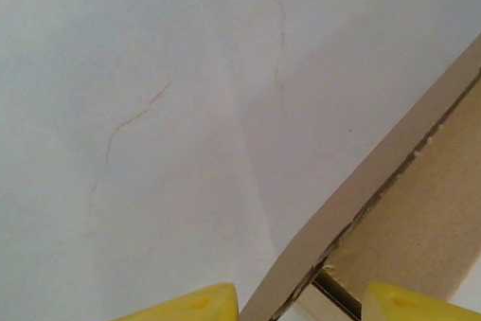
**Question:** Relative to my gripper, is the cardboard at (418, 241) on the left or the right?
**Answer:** right

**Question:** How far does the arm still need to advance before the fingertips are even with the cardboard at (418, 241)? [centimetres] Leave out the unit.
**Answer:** 3.7

